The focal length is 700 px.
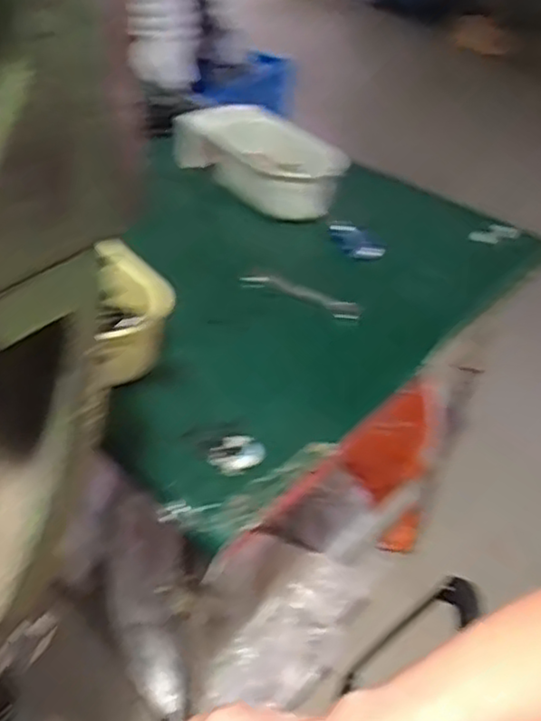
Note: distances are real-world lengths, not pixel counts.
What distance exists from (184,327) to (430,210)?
0.496 metres

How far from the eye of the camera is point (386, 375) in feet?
3.192

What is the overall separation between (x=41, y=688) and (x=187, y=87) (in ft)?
5.463

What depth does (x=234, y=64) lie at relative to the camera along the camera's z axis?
8.149 feet

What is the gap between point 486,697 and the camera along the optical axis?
1.229ft

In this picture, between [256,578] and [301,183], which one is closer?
[301,183]

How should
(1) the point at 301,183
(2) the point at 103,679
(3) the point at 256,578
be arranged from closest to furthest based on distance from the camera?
(1) the point at 301,183 < (3) the point at 256,578 < (2) the point at 103,679

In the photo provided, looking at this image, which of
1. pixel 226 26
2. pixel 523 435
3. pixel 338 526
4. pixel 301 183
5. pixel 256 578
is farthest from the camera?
pixel 226 26

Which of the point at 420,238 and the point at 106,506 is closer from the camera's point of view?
the point at 420,238

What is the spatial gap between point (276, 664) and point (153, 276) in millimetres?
715

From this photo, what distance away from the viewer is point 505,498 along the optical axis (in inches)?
64.86

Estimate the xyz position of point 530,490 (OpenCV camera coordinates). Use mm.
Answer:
(631, 314, 1746)

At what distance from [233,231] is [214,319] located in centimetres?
20.7

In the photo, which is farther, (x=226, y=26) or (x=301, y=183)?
(x=226, y=26)

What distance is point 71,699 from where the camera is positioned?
1.240m

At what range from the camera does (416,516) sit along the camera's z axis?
1.575 meters

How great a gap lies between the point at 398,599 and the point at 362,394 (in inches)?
31.82

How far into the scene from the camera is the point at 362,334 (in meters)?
0.933

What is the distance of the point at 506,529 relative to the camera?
5.405 feet

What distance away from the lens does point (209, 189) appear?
1.161 metres

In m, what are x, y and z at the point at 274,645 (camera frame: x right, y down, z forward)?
(0.005, 0.464, 1.158)

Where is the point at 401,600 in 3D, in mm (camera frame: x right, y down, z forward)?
(292, 535, 1595)

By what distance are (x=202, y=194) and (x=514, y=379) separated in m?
0.892
